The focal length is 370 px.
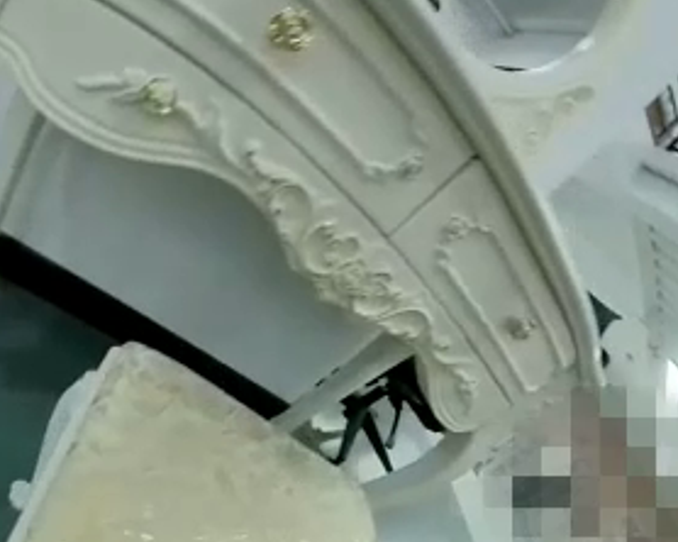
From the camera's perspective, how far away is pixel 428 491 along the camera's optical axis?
2.112ft

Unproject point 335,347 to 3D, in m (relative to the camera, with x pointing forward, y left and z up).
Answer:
(1.006, 0.005, -0.203)

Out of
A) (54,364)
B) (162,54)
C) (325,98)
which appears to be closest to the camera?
(162,54)

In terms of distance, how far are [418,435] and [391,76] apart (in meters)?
1.606

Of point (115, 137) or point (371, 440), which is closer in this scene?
point (115, 137)

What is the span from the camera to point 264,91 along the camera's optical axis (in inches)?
11.88

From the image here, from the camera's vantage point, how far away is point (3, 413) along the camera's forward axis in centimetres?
43.1

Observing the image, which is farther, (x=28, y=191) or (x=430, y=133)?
(x=28, y=191)

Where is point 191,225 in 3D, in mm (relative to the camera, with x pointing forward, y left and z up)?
(749, 297, 106)

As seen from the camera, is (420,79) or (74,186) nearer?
(420,79)

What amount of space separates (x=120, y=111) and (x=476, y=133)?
304 mm

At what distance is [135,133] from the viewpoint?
0.894 feet

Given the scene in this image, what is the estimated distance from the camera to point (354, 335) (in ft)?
3.291

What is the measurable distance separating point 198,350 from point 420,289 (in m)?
0.660

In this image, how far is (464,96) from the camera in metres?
0.342

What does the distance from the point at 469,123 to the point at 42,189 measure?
734 millimetres

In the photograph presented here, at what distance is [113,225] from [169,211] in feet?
0.409

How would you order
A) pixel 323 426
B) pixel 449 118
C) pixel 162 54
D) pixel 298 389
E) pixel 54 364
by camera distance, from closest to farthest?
pixel 162 54 → pixel 449 118 → pixel 54 364 → pixel 298 389 → pixel 323 426

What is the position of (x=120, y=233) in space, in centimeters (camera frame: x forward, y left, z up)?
(70.7, 44.3, 10.5)

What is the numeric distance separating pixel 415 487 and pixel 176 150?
2.229 feet

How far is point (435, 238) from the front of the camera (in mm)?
422

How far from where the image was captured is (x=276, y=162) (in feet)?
1.091

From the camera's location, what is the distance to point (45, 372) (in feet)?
1.853
